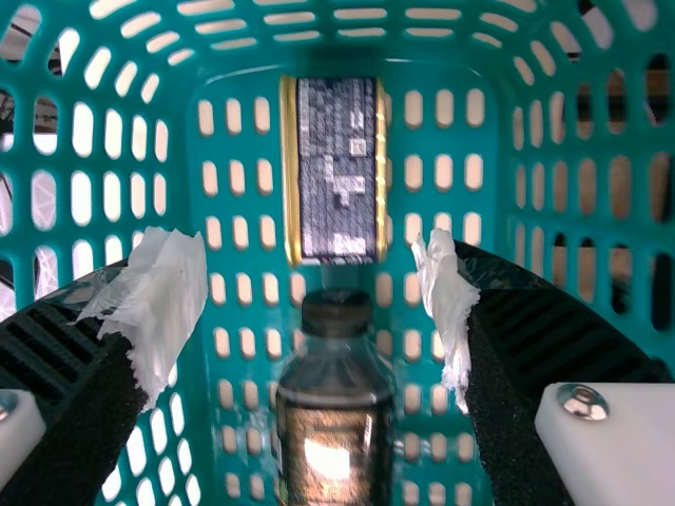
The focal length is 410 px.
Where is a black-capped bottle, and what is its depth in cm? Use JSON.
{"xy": [334, 423], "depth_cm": 20.1}
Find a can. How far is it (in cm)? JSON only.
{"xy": [338, 169], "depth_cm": 19.5}
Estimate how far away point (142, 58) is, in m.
0.20
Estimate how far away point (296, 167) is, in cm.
19.6
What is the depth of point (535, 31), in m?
0.18
